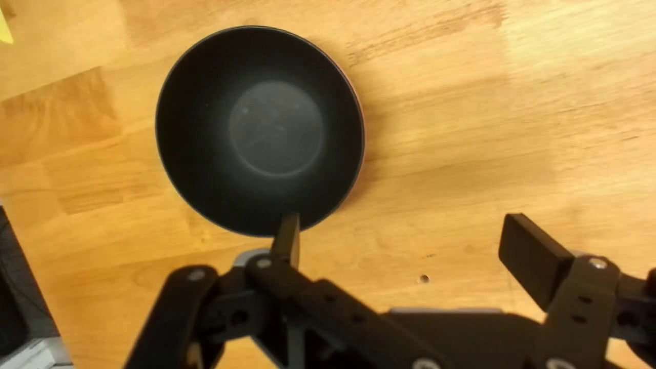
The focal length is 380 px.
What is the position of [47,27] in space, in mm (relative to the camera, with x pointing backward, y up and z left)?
(-420, 177, 315)

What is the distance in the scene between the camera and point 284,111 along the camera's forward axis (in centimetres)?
37.4

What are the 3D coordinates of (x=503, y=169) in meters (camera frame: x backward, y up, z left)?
(-0.346, 0.015, -0.160)

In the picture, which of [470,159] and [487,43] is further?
[470,159]

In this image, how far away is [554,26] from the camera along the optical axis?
308mm

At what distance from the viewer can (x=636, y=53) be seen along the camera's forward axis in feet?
0.984

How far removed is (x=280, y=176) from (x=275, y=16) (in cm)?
15.5

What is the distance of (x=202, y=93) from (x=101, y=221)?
0.250 meters

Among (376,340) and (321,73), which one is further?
(321,73)

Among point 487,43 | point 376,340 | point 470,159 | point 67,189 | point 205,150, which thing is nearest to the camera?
point 376,340

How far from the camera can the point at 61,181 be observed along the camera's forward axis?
47.6 centimetres

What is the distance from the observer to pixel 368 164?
374 millimetres

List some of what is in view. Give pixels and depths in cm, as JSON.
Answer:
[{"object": "black bowl", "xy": [258, 128], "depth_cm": 38.5}]

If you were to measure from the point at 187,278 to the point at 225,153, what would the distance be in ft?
0.983

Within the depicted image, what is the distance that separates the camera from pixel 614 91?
310mm

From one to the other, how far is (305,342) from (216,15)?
0.359m

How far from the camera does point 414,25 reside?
331mm

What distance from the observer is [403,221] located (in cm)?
38.2
